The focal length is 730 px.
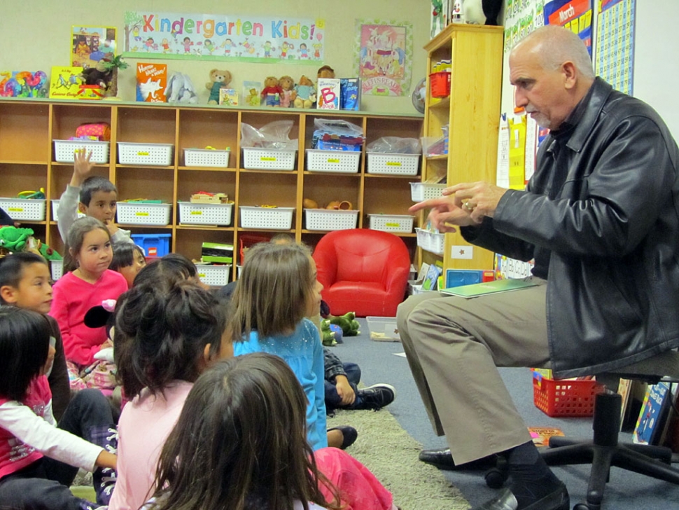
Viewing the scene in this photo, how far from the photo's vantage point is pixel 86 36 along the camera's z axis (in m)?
6.20

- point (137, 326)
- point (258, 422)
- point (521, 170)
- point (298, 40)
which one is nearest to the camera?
point (258, 422)

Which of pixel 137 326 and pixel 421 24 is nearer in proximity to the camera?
pixel 137 326

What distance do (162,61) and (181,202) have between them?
1327mm

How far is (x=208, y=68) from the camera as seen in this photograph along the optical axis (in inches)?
247

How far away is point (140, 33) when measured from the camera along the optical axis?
622cm

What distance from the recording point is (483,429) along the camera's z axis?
172cm

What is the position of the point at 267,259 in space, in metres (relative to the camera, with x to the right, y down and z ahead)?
(-0.19, 0.01, 1.91)

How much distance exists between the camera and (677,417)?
8.02 ft

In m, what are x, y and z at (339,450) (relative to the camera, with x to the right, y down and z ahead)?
(0.00, 0.38, 1.42)

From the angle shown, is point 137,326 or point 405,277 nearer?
point 137,326

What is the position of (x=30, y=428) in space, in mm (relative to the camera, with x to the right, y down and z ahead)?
(-686, 385, 1611)

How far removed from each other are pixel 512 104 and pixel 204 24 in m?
3.06

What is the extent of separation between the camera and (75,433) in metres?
1.90

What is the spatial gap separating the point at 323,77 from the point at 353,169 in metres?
0.85

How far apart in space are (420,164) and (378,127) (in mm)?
602

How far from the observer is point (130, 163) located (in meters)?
5.85

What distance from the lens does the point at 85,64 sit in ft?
20.2

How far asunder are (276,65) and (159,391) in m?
5.26

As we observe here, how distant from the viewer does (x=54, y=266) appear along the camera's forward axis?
19.0 feet

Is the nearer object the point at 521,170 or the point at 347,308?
the point at 521,170

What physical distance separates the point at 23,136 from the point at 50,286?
432cm

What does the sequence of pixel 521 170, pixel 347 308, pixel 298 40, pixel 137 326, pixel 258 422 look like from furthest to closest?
pixel 298 40 → pixel 347 308 → pixel 521 170 → pixel 137 326 → pixel 258 422
